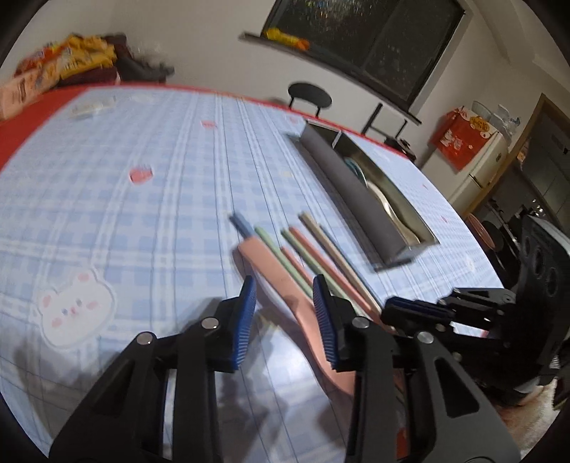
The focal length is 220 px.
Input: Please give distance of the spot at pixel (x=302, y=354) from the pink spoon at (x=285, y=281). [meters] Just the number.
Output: 0.052
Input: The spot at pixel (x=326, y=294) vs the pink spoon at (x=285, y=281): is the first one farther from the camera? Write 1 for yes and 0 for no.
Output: 0
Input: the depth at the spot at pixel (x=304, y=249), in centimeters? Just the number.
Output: 19.4
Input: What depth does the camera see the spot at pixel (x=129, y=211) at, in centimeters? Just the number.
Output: 14.8
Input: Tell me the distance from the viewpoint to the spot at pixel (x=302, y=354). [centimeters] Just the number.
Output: 13.0
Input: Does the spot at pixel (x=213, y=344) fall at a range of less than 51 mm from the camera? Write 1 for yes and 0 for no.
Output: 0
